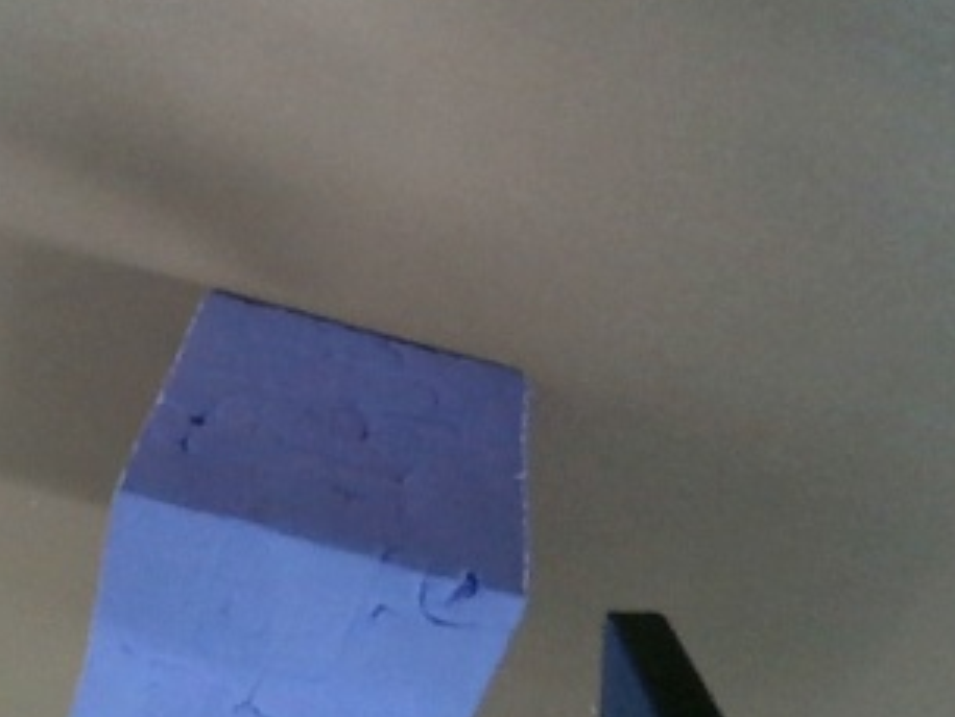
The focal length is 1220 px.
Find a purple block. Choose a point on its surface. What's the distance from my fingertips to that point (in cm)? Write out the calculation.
Where the fingertips would meet: pixel (246, 675), depth ≈ 16.4 cm
Purple block: pixel (317, 546), depth ≈ 17.6 cm
Ahead = object depth − fingertip depth = 17.6 − 16.4 = 1.2 cm
Right of the fingertips ≈ 1.0 cm
Down from the fingertips ≈ -1.4 cm
Straight-line distance = √(ahead² + right² + down²) = √(1.2² + 1.0² + (-1.4)²) = 2.1 cm
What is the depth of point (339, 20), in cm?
19.7
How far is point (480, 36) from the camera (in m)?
0.196
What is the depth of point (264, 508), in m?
0.179
